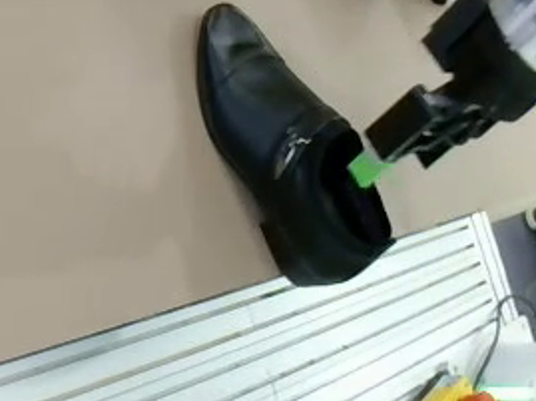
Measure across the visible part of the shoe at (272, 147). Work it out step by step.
Actual size ≈ 10.2 cm
Edges: (231, 169), (335, 114)
Size in pixels = sqrt((335 - 231)^2 + (169 - 114)^2) = 118 px
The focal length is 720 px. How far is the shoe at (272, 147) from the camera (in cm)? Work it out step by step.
Distance = focal length * actual size / size in pixels = 720 * 10.2 / 118 = 62.2 cm
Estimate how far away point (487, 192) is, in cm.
87.3
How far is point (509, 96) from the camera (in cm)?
46.6
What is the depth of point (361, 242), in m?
0.592
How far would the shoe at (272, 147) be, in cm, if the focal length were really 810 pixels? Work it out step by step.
Distance = focal length * actual size / size in pixels = 810 * 10.2 / 118 = 70.0 cm
